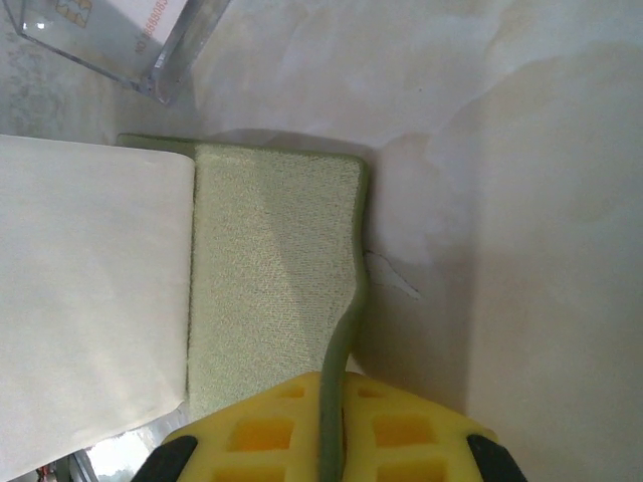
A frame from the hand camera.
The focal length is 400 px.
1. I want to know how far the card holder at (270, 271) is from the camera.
4.4 inches.
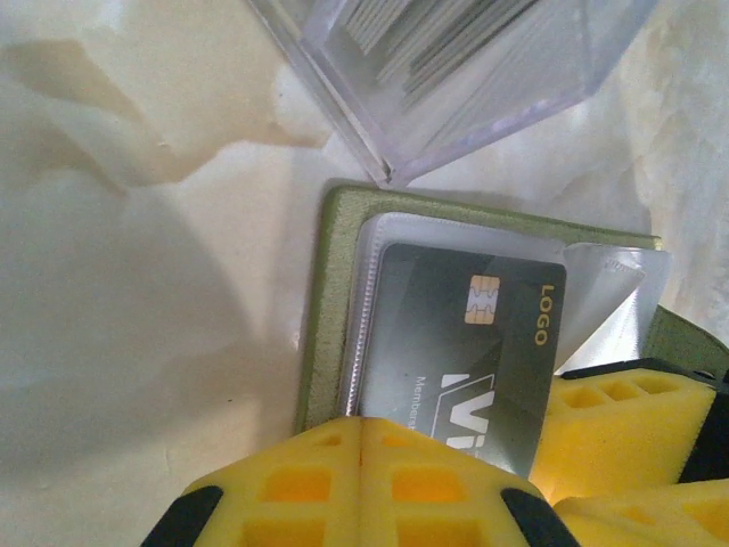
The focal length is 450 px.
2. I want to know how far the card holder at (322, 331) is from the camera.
3.5 inches.
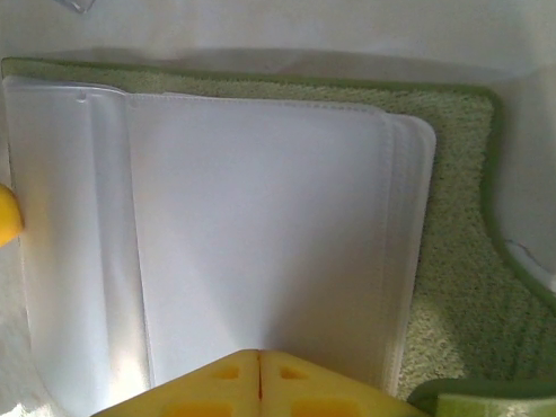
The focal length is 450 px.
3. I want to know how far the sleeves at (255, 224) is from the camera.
3.7 inches.
